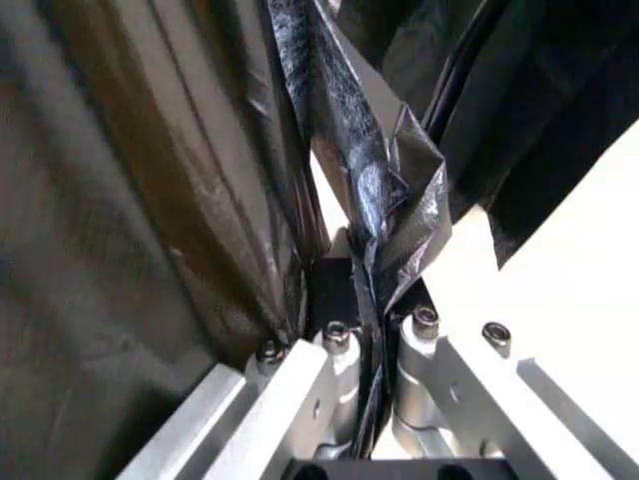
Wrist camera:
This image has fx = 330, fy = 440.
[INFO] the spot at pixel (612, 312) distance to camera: 23.6 cm
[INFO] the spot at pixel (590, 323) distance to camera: 24.5 cm
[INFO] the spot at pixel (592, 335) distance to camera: 24.3 cm
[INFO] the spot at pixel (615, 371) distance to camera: 23.4 cm
